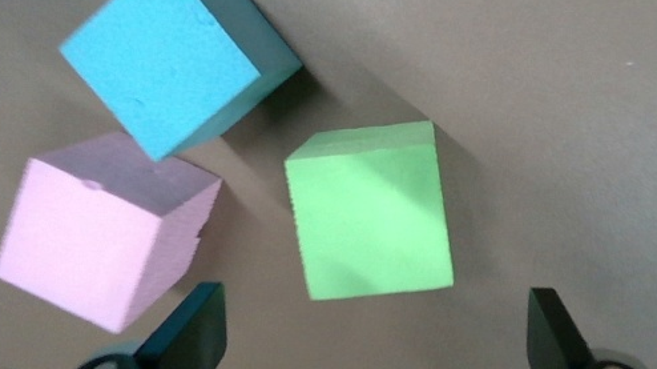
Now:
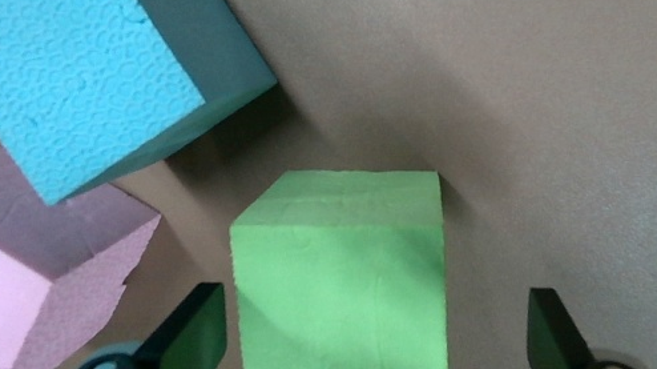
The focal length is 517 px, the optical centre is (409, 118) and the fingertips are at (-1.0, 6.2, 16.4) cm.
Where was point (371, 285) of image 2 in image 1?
[388, 192]
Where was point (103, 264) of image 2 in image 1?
[188, 212]
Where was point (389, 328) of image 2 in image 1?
[403, 223]
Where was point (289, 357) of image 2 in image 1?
[335, 252]
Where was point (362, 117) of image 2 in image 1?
[370, 85]
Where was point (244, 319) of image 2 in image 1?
[300, 227]
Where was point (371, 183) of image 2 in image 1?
[381, 131]
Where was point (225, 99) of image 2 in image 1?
[271, 75]
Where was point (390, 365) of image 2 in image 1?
[407, 250]
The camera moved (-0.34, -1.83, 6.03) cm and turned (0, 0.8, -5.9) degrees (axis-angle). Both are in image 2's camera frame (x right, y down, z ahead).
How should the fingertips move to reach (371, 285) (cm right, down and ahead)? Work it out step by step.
In image 1: (388, 192)
Lens distortion: small
With the camera's turn undone = (388, 192) rotated by (0, -0.8, 5.9) degrees = (373, 189)
Parallax in y = 189 - 285 = -96 px
Pixels from centre = 189 - 118 = 71 px
Depth = (focal length * move down - pixels from centre * move ahead) / parallax = (517 * (-1.83) - 71 * 6.03) / (-96) = (-946.11 - 428.13) / (-96) = -1374.24 / (-96) = 14.3 cm
Right of the camera = (x - centre x) * depth / focal length = (371 - 409) * 14.3 / 517 = -1.1 cm
Down from the camera = (y - centre y) * depth / focal length = (285 - 118) * 14.3 / 517 = 4.6 cm
From the fingertips = (right, down, depth) - fingertips = (-1.1, 4.6, 14.3) - (-1.0, 6.2, 16.4) = (-0.1, -1.6, -2.1) cm
Between the fingers? maybe
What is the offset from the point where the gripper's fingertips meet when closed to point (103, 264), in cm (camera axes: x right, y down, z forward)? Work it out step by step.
In image 1: (188, 212)
Lens distortion: small
With the camera's turn undone = (188, 212) rotated by (0, -0.8, 5.9) degrees = (171, 189)
Parallax in y = 189 - 264 = -75 px
Pixels from centre = 189 - 118 = 71 px
Depth = (focal length * move down - pixels from centre * move ahead) / parallax = (517 * (-1.83) - 71 * 6.03) / (-75) = (-946.11 - 428.13) / (-75) = -1374.24 / (-75) = 18.3 cm
Right of the camera ≈ -11.0 cm
Down from the camera ≈ 5.2 cm
From the fingertips = (right, down, depth) - fingertips = (-11.0, 5.2, 18.3) - (-1.0, 6.2, 16.4) = (-10.0, -1.0, 1.9) cm
Between the fingers? no
